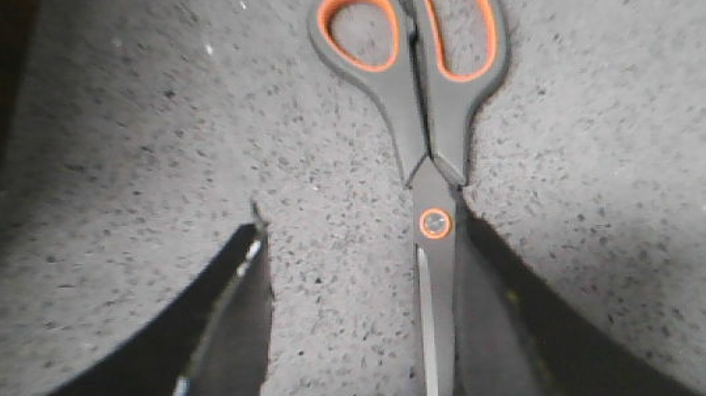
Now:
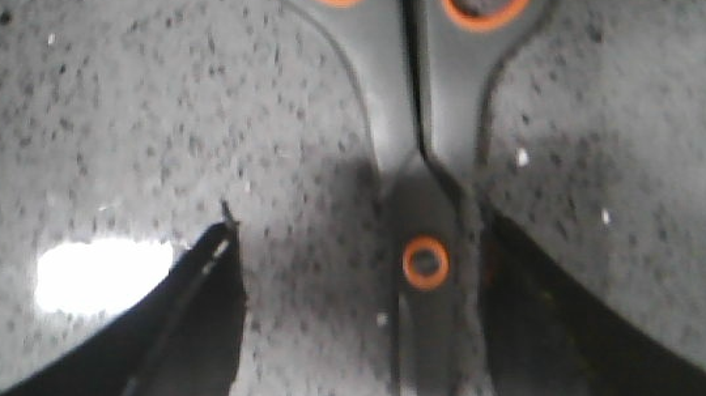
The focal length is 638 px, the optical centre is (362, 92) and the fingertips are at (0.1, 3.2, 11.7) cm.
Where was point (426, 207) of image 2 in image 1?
[434, 190]
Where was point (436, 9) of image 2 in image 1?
[434, 71]
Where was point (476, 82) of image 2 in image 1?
[463, 114]
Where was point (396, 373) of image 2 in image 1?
[418, 304]
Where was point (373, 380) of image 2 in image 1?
[402, 318]
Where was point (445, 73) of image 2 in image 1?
[442, 108]
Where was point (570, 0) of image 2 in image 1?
[522, 72]
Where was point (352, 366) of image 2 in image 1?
[387, 307]
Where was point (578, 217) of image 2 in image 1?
[541, 202]
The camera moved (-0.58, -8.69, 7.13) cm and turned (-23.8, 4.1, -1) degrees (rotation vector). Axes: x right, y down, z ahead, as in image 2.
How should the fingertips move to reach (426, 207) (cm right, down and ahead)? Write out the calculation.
In image 1: (434, 190)
Lens distortion: small
With the camera's turn undone = (434, 190) rotated by (23.8, -4.1, 1) degrees = (389, -79)
Disparity in y = -79 - 207 = -286 px
Pixels from centre = -79 - 92 = -171 px
Depth = (focal length * move down - pixels from centre * move ahead) / disparity = (638 * (-8.69) - (-171) * 7.13) / (-286) = (-5544.22 - (-1219.23)) / (-286) = -4324.99 / (-286) = 15.1 cm
Right of the camera = (x - centre x) * depth / focal length = (426 - 362) * 15.1 / 638 = 1.5 cm
Down from the camera = (y - centre y) * depth / focal length = (207 - 92) * 15.1 / 638 = 2.7 cm
From the fingertips = (right, down, depth) - fingertips = (1.5, 2.7, 15.1) - (0.1, 3.2, 11.7) = (1.4, -0.5, 3.4) cm
Is that point where the fingertips would close? no
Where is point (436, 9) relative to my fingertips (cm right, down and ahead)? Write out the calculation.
In image 1: (434, 71)
Lens distortion: small
With the camera's turn undone = (434, 71) rotated by (23.8, -4.1, 1) degrees = (396, -213)
Disparity in y = -213 - 9 = -222 px
Pixels from centre = -213 - 92 = -305 px
Depth = (focal length * move down - pixels from centre * move ahead) / disparity = (638 * (-8.69) - (-305) * 7.13) / (-222) = (-5544.22 - (-2174.65)) / (-222) = -3369.57 / (-222) = 15.2 cm
Right of the camera = (x - centre x) * depth / focal length = (436 - 362) * 15.2 / 638 = 1.8 cm
Down from the camera = (y - centre y) * depth / focal length = (9 - 92) * 15.2 / 638 = -2.0 cm
From the fingertips = (right, down, depth) - fingertips = (1.8, -2.0, 15.2) - (0.1, 3.2, 11.7) = (1.7, -5.2, 3.5) cm
Is that point where the fingertips would close? no
